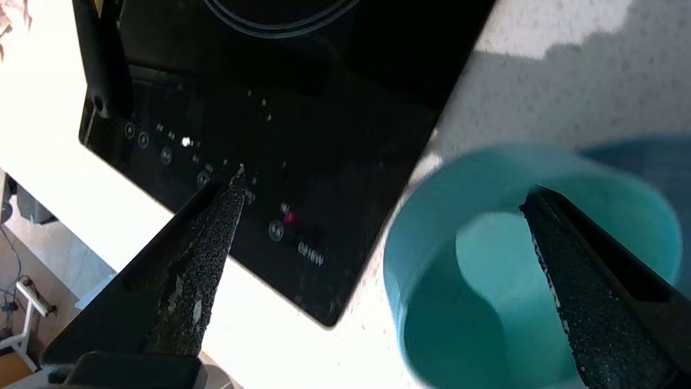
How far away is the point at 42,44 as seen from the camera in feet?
1.21

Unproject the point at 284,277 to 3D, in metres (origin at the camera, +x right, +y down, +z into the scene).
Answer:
(-0.043, 0.058, 0.265)

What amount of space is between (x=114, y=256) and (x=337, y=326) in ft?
0.76

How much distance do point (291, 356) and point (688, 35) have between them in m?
0.28

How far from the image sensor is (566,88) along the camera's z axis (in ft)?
0.58

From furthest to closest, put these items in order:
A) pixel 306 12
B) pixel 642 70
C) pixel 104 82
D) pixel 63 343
1. pixel 104 82
2. pixel 306 12
3. pixel 642 70
4. pixel 63 343

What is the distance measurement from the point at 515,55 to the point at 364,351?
19.5 cm

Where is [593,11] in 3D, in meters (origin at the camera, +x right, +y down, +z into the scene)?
(0.111, -0.082, 0.168)

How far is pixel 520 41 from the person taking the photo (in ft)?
0.60

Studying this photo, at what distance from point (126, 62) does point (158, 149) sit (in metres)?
0.08

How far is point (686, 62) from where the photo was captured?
0.16 metres

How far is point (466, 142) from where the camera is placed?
0.655 ft

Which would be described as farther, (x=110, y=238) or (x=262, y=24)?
(x=110, y=238)

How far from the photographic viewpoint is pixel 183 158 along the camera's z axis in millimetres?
299

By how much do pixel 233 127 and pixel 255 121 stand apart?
0.82 inches

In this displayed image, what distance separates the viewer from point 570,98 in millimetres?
176

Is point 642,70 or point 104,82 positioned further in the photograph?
point 104,82

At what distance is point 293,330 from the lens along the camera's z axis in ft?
0.89

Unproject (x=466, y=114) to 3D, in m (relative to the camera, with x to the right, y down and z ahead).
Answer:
(0.063, -0.042, 0.198)

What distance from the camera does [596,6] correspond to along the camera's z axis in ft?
0.55

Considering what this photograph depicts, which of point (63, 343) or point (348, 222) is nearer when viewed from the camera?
point (63, 343)

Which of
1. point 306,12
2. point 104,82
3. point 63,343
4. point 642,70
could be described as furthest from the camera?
point 104,82
